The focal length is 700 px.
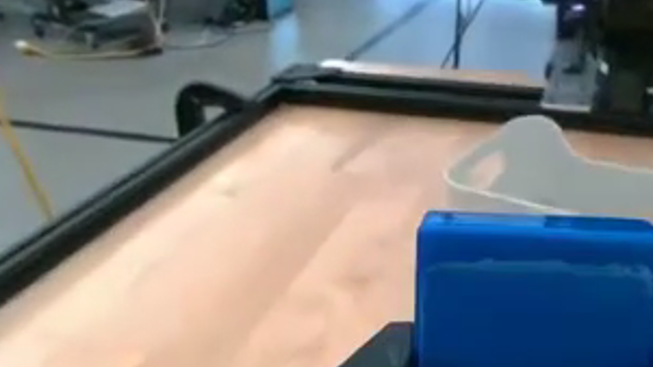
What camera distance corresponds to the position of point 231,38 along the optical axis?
412.8cm

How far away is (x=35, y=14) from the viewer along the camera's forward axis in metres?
4.162

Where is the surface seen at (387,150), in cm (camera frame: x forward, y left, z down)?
(67.4, -6.0, -3.1)

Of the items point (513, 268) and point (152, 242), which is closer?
point (513, 268)

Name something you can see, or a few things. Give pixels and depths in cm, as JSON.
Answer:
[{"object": "blue block", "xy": [547, 359], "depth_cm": 8.8}]

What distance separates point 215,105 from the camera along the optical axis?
0.755 m

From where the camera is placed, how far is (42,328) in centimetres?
45.5

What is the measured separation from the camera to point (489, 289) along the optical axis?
89mm

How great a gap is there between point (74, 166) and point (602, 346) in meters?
2.809

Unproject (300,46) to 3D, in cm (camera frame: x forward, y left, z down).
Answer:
(389.2, 11.8, -72.5)

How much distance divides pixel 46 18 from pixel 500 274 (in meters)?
4.278

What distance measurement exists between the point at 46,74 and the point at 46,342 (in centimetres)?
356.4

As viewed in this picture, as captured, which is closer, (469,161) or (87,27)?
(469,161)

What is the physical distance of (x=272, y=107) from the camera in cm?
79.5

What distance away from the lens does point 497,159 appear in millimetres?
484

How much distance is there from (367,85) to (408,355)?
73.2cm

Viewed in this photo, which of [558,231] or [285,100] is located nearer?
[558,231]

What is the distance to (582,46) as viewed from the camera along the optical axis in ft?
2.284
